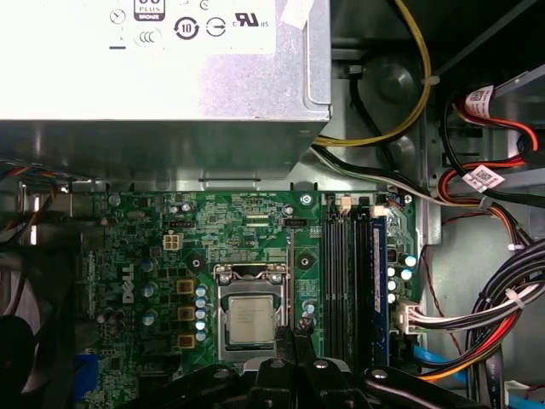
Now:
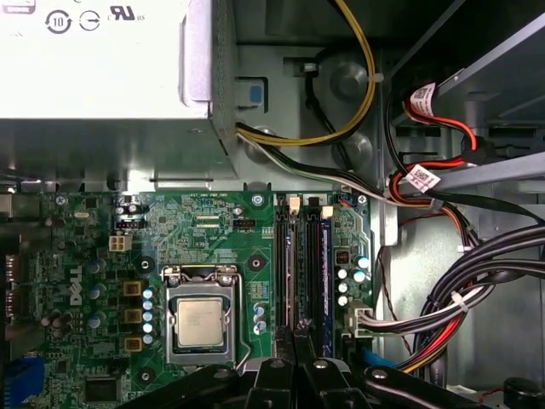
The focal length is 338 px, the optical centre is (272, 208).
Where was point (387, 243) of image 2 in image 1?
[430, 242]
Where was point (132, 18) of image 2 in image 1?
[256, 24]
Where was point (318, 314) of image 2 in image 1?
[368, 311]
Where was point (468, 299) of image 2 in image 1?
[524, 296]
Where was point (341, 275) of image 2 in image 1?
[389, 273]
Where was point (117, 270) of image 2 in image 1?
[168, 269]
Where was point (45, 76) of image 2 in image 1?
[174, 80]
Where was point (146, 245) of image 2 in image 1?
[196, 244]
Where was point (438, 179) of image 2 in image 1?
[502, 179]
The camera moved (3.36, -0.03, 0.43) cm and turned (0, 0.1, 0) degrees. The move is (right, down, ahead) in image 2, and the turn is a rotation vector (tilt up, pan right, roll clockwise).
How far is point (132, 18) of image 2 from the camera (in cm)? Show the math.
Same point in image 1: (256, 24)
Lens distortion: small
With the camera's turn undone = (256, 24) rotated by (0, -0.1, 0) degrees = (255, 24)
Shift in x = 255 - 132 = 123 px
Pixels from centre = 255 - 272 = -17 px
Depth = (focal length * move right - pixels from centre * move ahead) / shift = (338 * 3.36 - (-17) * 0.43) / 123 = (1135.68 - (-7.31)) / 123 = 1142.99 / 123 = 9.3 cm
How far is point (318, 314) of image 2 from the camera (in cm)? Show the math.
Same point in image 1: (368, 311)
Lens distortion: small
With the camera's turn undone = (368, 311) rotated by (0, -0.1, 0) degrees = (367, 311)
Shift in x = 367 - 318 = 49 px
Pixels from centre = 367 - 272 = 95 px
Depth = (focal length * move right - pixels from centre * move ahead) / shift = (338 * 3.36 - 95 * 0.43) / 49 = (1135.68 - 40.85) / 49 = 1094.83 / 49 = 22.3 cm
